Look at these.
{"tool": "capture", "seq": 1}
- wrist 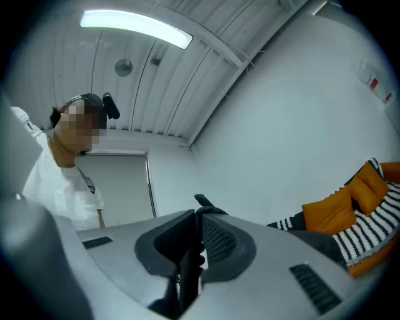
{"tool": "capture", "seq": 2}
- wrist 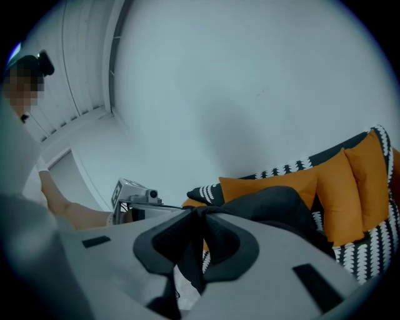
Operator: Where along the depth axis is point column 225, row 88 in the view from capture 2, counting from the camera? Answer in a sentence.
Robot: It's about 38.2cm away.
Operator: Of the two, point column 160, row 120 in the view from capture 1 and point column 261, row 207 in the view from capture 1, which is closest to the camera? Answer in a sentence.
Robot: Point column 261, row 207 in the view from capture 1 sits closer.
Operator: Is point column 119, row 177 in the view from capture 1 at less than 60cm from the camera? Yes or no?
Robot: no
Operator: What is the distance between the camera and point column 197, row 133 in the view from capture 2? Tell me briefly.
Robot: Roughly 62.6cm.
